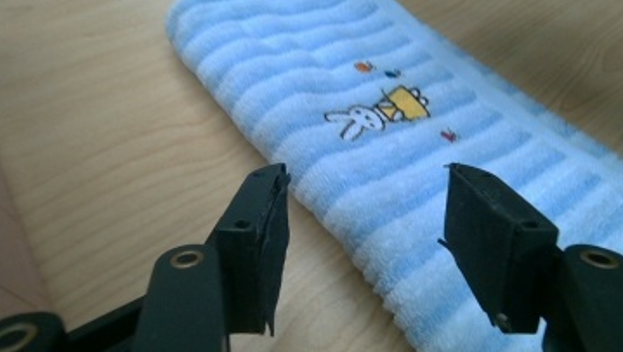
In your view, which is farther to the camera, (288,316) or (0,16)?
(0,16)

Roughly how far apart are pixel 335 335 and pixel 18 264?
0.115 m

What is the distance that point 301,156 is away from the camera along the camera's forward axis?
15.8 centimetres

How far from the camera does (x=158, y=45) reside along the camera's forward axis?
23.6 cm

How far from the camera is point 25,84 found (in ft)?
0.703

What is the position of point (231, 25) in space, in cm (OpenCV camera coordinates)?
(-4.4, -8.4, 21.1)

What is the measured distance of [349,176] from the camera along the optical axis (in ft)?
0.504

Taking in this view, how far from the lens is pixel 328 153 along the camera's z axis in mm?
159

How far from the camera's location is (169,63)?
0.227m

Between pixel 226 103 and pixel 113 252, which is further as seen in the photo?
pixel 226 103

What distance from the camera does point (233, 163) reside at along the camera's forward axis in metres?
0.186

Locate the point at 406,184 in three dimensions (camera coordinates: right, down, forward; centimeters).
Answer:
(4.1, 0.4, 15.9)

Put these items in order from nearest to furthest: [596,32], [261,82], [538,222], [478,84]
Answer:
[538,222] → [261,82] → [478,84] → [596,32]

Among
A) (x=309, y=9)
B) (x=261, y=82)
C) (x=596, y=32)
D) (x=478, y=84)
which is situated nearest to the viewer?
(x=261, y=82)

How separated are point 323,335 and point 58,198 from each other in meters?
0.132

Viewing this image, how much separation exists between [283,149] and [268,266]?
0.088 meters

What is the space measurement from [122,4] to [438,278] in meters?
0.266

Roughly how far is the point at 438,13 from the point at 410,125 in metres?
0.134

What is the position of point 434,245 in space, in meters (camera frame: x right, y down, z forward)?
(0.048, 0.027, 0.143)

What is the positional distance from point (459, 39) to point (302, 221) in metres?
0.175

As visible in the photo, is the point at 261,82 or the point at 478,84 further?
the point at 478,84

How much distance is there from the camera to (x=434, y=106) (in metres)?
0.194

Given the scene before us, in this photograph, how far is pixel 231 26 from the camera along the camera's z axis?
0.210 metres
